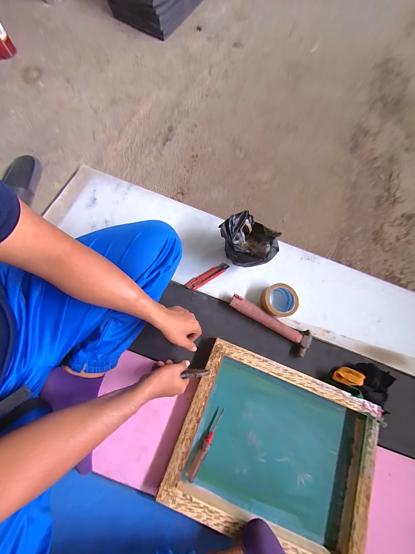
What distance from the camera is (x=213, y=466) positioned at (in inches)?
18.68

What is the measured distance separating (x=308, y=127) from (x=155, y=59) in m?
0.713

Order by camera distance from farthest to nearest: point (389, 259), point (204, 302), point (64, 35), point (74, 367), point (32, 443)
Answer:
point (64, 35)
point (389, 259)
point (204, 302)
point (74, 367)
point (32, 443)

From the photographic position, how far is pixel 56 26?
810mm

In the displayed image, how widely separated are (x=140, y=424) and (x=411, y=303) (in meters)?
0.879

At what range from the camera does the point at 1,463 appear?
23.5 centimetres

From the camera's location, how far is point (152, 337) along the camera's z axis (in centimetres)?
54.4

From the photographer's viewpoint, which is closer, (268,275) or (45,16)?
(268,275)

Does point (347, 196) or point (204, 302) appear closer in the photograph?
point (204, 302)

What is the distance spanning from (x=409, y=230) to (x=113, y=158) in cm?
112.9

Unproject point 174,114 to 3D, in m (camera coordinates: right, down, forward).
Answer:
(-0.133, -0.659, 0.768)

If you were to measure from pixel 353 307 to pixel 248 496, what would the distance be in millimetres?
591

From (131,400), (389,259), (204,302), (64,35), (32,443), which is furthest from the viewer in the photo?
(64,35)

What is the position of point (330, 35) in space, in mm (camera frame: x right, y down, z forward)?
(614, -1205, 943)

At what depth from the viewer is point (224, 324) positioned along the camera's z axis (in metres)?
0.566

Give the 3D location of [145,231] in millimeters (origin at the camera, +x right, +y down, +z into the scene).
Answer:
(-150, -111, 462)

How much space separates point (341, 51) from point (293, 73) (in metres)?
0.503

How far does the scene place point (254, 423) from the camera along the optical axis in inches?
19.93

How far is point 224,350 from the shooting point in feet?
1.702

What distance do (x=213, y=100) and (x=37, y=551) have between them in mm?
1355

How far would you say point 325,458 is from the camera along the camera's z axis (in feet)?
1.605

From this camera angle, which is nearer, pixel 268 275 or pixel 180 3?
pixel 268 275

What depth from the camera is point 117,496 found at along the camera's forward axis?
436 millimetres
